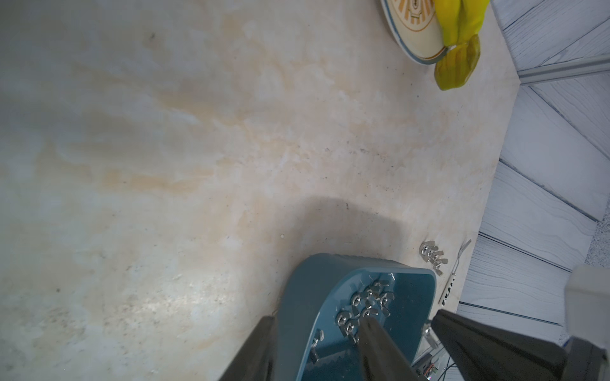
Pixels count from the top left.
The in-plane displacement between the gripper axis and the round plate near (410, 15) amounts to 114 millimetres right and 153 millimetres up.
